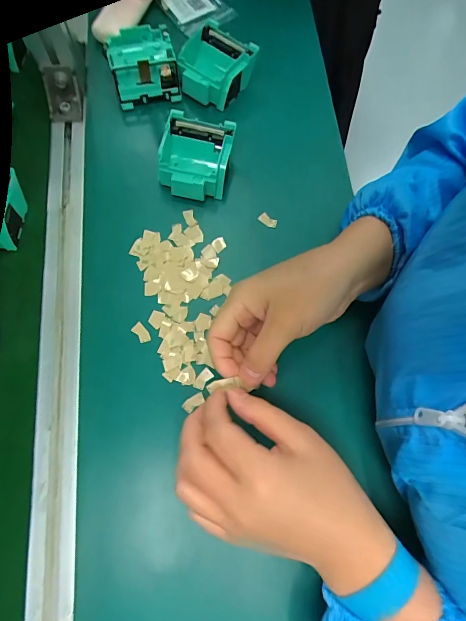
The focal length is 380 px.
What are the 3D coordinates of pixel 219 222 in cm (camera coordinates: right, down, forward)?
(-1.5, -9.5, 40.6)

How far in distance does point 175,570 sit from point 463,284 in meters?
0.318

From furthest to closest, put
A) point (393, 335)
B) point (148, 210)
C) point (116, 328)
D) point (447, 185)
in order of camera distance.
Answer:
point (148, 210) > point (116, 328) > point (447, 185) > point (393, 335)

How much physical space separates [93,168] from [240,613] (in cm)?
45.6

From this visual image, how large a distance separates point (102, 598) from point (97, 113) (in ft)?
1.566

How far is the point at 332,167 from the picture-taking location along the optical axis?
44.5cm

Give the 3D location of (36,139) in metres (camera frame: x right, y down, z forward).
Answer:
(-0.227, -0.198, 0.433)

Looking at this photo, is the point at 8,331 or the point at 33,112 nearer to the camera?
the point at 8,331

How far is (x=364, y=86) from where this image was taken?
833 mm

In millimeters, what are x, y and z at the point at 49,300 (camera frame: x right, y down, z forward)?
(-180, -10, 368)

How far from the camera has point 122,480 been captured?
1.092ft

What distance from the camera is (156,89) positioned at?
0.427m

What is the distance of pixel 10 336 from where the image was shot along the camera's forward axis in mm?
365

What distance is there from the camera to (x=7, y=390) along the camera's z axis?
13.97 inches

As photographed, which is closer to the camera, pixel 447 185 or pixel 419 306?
pixel 419 306

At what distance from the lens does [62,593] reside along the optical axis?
298mm

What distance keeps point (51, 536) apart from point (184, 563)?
0.113m

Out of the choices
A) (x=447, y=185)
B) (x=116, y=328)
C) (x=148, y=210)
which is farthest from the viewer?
(x=148, y=210)

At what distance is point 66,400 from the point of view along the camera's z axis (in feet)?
1.114

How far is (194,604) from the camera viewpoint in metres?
0.316

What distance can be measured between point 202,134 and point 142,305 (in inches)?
7.51

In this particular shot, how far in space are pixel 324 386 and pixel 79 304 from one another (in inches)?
9.73
